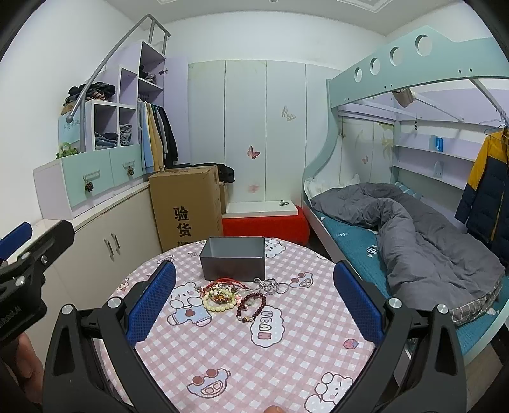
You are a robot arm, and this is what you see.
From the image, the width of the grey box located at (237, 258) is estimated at 0.14 metres.
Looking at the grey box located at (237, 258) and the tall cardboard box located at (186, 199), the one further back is the tall cardboard box.
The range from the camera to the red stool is 1.71 metres.
